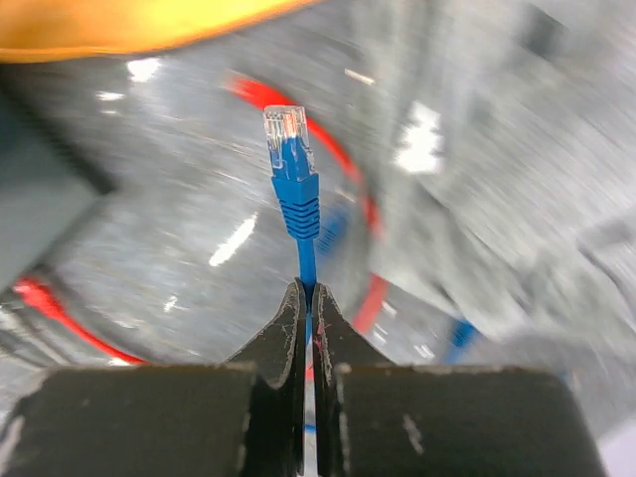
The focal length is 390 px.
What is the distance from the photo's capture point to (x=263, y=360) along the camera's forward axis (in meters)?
0.08

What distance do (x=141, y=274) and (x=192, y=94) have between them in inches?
5.04

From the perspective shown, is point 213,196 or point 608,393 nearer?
point 213,196

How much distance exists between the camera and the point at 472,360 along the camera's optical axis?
0.30 m

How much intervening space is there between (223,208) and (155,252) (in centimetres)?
5.8

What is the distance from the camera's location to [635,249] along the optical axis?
229 mm

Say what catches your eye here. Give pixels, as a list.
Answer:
- blue cable (306, 260)

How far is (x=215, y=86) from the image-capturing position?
237 millimetres

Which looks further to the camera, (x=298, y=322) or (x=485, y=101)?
(x=485, y=101)

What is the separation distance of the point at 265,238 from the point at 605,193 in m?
0.20

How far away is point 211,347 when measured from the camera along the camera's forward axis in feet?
0.96

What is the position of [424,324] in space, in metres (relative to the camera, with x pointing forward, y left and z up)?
(0.293, -0.082, -0.064)

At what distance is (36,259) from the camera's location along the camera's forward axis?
24.1 centimetres

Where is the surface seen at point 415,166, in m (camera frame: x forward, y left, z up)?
(0.226, -0.058, 0.042)

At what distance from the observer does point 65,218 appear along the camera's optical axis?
23.3 centimetres

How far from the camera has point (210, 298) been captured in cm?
28.1

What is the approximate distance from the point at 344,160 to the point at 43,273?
0.22 metres

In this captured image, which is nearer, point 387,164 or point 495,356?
point 387,164
